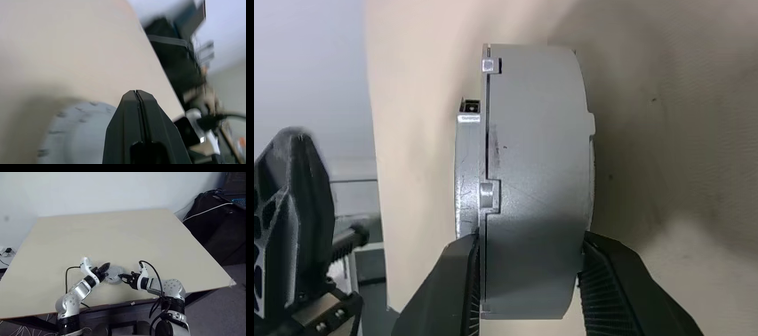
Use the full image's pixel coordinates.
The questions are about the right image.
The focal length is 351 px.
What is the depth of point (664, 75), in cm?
10.1
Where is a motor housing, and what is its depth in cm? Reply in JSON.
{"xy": [537, 169], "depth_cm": 8.2}
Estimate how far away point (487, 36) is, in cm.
20.3
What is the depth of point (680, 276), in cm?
10.3
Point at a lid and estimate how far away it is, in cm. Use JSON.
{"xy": [471, 184], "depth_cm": 9.1}
